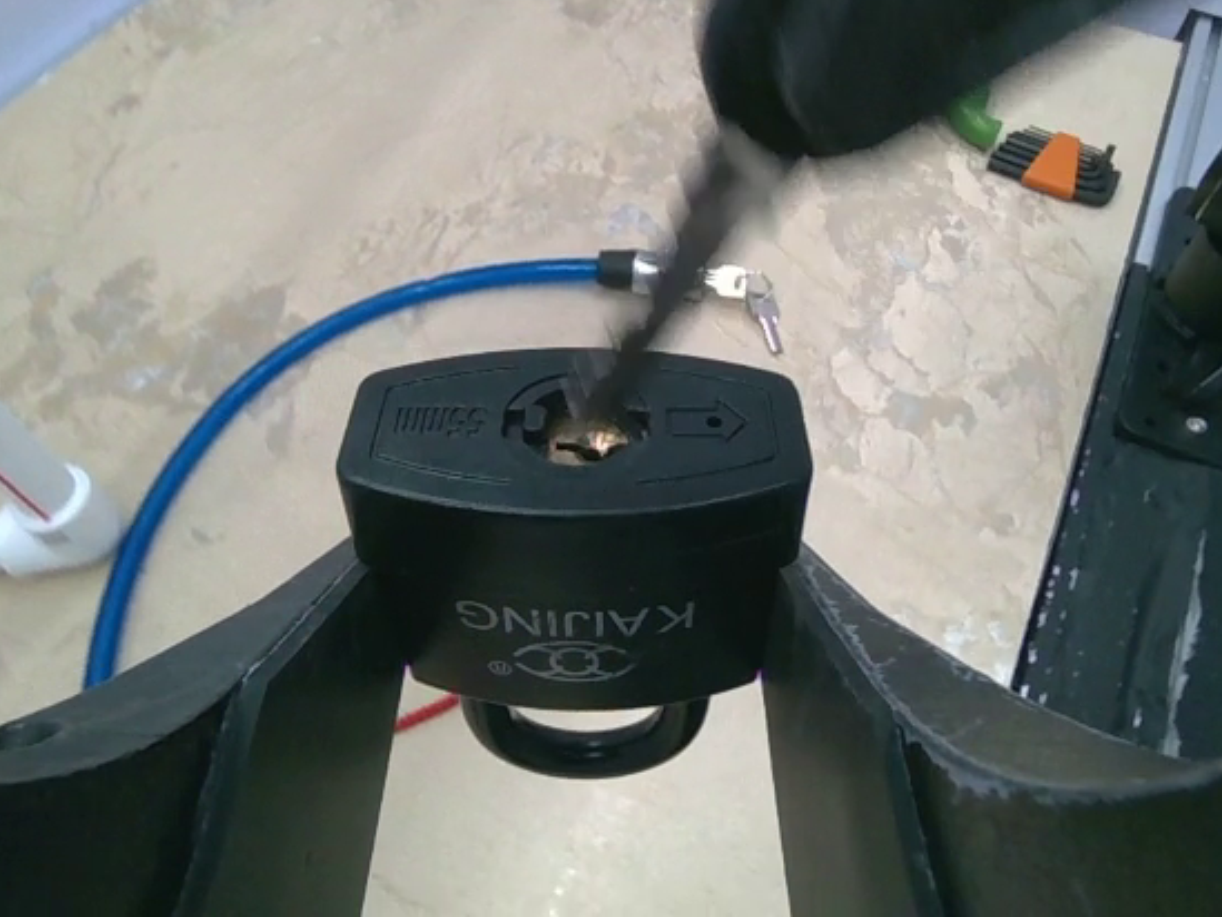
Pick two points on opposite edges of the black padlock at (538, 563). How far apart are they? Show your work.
True size ~ 5.4 cm
Opposite edges: (363, 563), (791, 563)
Apparent size = 791 - 363 = 428 px
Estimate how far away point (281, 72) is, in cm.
65.9
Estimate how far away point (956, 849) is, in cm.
6.0
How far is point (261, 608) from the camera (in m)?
0.105
